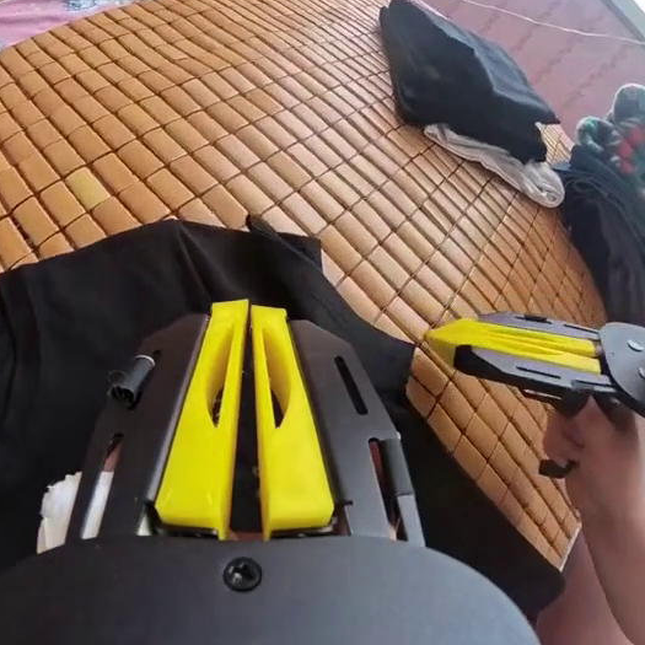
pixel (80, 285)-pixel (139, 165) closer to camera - pixel (80, 285)
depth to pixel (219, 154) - 10.3in
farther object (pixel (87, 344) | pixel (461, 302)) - pixel (461, 302)
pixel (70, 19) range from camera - 9.4in
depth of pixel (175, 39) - 11.4in
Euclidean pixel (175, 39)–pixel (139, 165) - 8.2in
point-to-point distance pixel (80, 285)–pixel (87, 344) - 1.6in
